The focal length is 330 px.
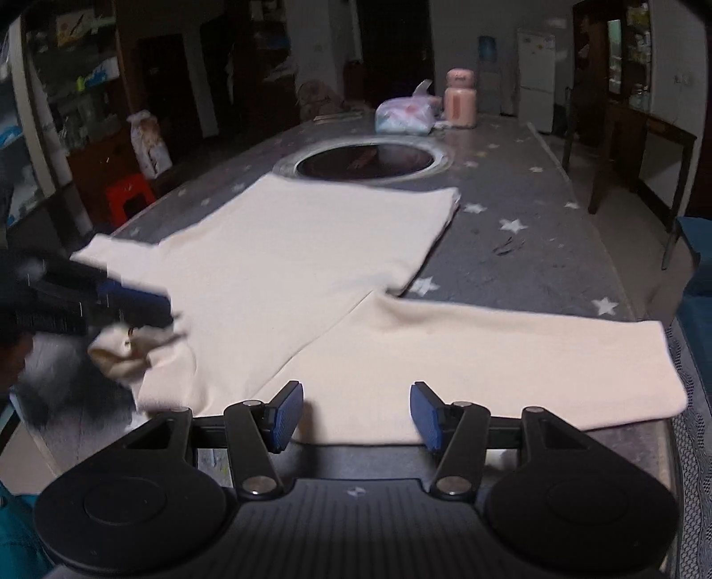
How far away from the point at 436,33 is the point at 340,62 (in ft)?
4.75

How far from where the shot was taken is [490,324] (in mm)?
204

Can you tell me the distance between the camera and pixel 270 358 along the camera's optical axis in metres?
0.20

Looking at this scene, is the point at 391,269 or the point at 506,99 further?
the point at 506,99

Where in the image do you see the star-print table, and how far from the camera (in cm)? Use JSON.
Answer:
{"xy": [556, 214], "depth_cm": 33.0}

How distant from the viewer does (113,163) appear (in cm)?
163.3

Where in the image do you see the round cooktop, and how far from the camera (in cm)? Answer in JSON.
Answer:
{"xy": [370, 163], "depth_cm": 51.0}

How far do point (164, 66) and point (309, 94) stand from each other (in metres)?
2.25

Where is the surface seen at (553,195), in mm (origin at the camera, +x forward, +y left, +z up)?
(372, -268, 153)

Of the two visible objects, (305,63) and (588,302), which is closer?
(588,302)

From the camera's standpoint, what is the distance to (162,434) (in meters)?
0.07

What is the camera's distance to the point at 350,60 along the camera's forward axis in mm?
3610

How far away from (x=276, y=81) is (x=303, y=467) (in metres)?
4.32

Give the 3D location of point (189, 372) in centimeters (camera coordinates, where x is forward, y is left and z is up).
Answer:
(19.1, 10.7, -4.1)

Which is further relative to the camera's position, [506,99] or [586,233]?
[506,99]

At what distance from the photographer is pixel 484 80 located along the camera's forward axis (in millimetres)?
3447

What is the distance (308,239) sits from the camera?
1.014 feet

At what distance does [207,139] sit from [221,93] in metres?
0.77

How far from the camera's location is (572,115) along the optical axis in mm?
1891
